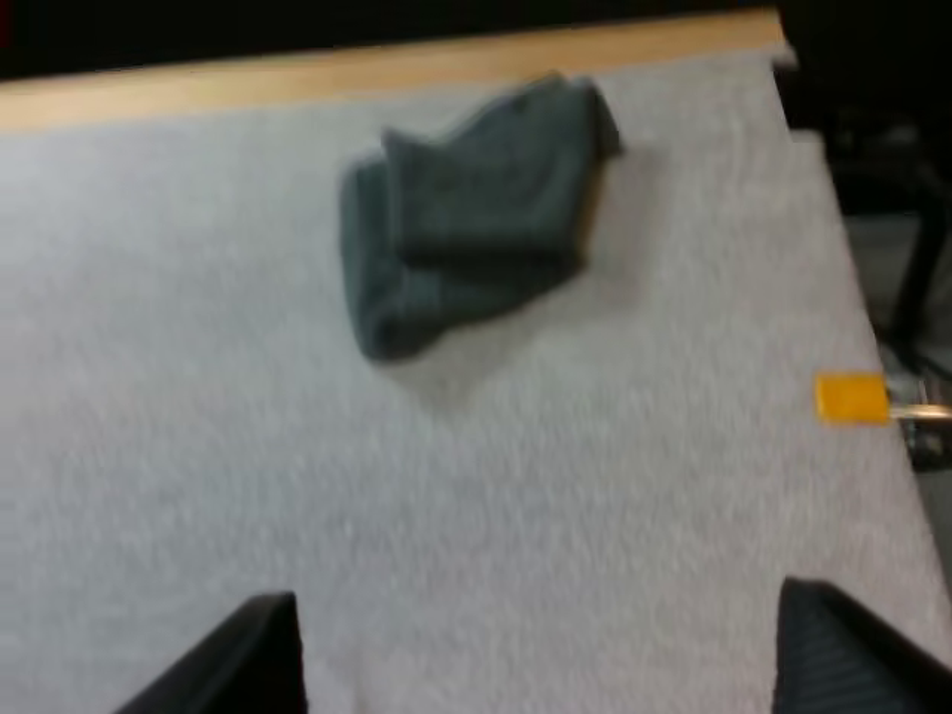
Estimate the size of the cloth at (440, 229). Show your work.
True size ≈ 16.2 cm
Opposite edges: (343, 263), (591, 178)
Size in the image = √((591 − 343)² + (263 − 178)²) = 262 px
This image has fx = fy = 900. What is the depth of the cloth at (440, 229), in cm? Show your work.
Distance = focal length × true size ÷ size in the image = 900 × 16.2 ÷ 262 = 55.6 cm
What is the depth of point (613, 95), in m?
0.60
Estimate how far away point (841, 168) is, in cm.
60.7
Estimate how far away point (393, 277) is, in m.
0.52
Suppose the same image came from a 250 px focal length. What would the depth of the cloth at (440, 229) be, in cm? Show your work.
Distance = focal length × true size ÷ size in the image = 250 × 16.2 ÷ 262 = 15.5 cm
